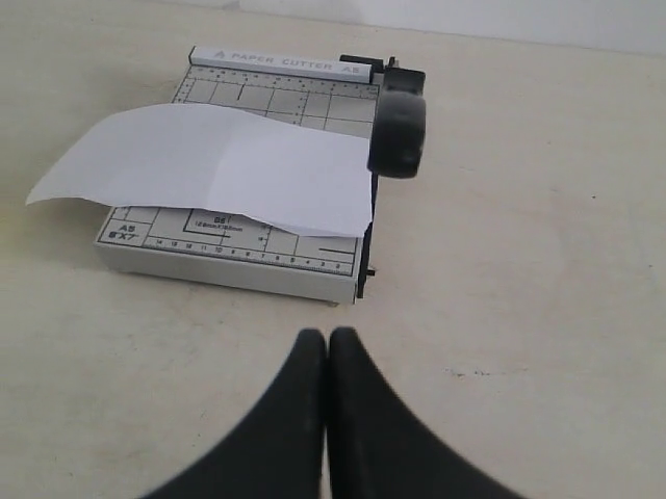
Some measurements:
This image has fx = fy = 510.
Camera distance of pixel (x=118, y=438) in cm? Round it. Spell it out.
Thirty centimetres.
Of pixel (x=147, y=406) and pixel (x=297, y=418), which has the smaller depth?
Pixel (x=297, y=418).
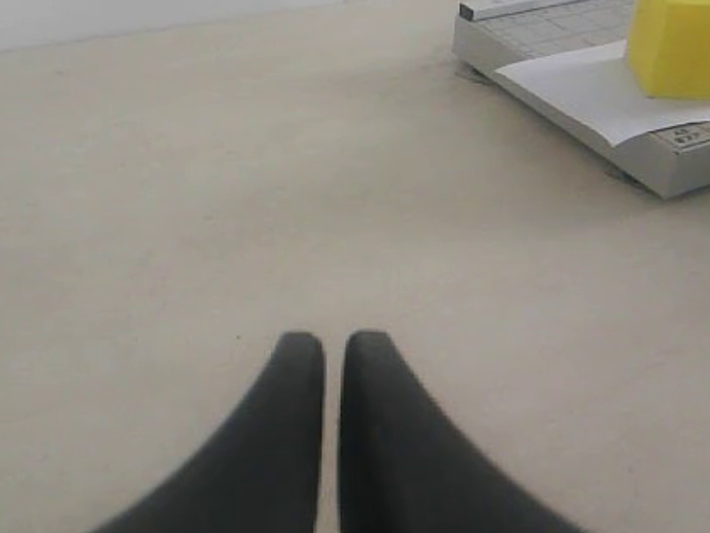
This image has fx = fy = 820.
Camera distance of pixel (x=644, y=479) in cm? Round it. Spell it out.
Thirty-three centimetres.
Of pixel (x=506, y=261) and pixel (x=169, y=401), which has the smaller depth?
Pixel (x=169, y=401).
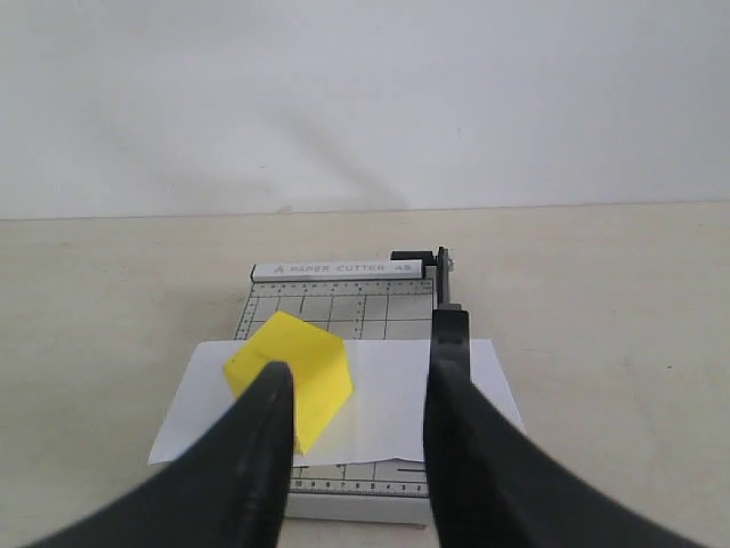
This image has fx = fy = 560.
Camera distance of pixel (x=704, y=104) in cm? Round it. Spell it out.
Fifty-three centimetres.
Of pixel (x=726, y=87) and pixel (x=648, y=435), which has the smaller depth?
Pixel (x=648, y=435).
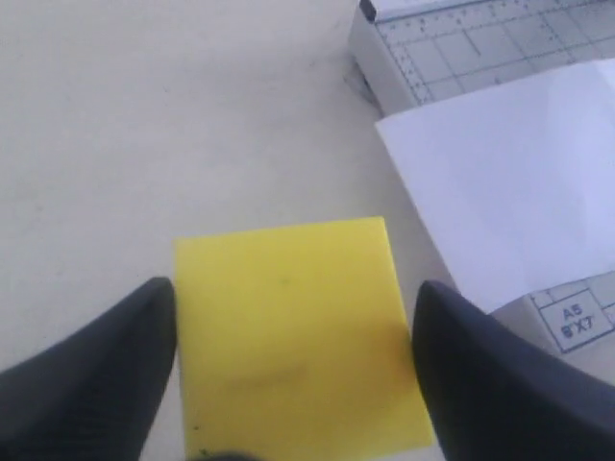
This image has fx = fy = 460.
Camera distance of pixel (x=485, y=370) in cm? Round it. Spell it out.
Nine centimetres.
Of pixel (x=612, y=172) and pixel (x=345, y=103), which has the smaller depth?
Pixel (x=612, y=172).
